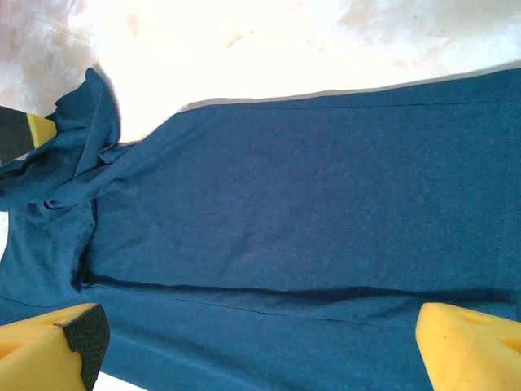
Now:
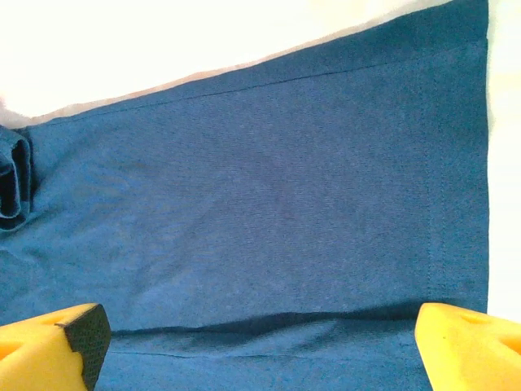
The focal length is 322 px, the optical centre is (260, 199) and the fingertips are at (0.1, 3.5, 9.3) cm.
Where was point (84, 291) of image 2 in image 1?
[188, 249]
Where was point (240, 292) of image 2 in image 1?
[328, 264]
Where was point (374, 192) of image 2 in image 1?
[458, 197]
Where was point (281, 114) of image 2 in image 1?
[392, 129]
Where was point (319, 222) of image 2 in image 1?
[408, 215]
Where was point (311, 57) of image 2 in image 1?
[424, 91]
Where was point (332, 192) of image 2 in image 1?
[423, 193]
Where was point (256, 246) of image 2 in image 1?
[350, 228]
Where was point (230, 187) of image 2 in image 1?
[338, 179]
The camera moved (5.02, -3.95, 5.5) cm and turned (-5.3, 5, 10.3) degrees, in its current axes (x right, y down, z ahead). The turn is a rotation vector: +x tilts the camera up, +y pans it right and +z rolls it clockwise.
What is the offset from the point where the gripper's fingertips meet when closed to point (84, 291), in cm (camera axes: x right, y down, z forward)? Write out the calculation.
In image 1: (188, 249)
Lens distortion: small
With the camera's turn undone = (188, 249) rotated by (5.3, -5, -10.3) degrees = (167, 234)
Parallax in x = 167 - 84 = 83 px
Pixels from centre = 167 - 260 = -93 px
Depth = (focal length * move right - pixels from centre * move ahead) / parallax = (322 * 5.02 - (-93) * 5.5) / 83 = (1616.44 - (-511.5)) / 83 = 2127.94 / 83 = 25.6 cm
Right of the camera: about -14.2 cm
Down from the camera: about 7.5 cm
Offset = (right, down, depth) - fingertips = (-14.2, 7.5, 25.6) - (0.1, 3.5, 9.3) = (-14.3, 4.0, 16.3) cm
Would the fingertips close on that exact spot? no
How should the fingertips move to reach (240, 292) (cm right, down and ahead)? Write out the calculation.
In image 1: (328, 264)
Lens distortion: small
With the camera's turn undone = (328, 264) rotated by (5.3, -5, -10.3) degrees = (306, 223)
Parallax in y = 223 - 292 = -69 px
Pixels from centre = 223 - 199 = 24 px
Depth = (focal length * move down - pixels from centre * move ahead) / parallax = (322 * (-3.95) - 24 * 5.5) / (-69) = (-1271.9 - 132) / (-69) = -1403.9 / (-69) = 20.3 cm
Right of the camera = (x - centre x) * depth / focal length = (240 - 260) * 20.3 / 322 = -1.3 cm
Down from the camera = (y - centre y) * depth / focal length = (292 - 199) * 20.3 / 322 = 5.9 cm
Offset = (right, down, depth) - fingertips = (-1.3, 5.9, 20.3) - (0.1, 3.5, 9.3) = (-1.4, 2.4, 11.0) cm
Would the fingertips close on that exact spot? no
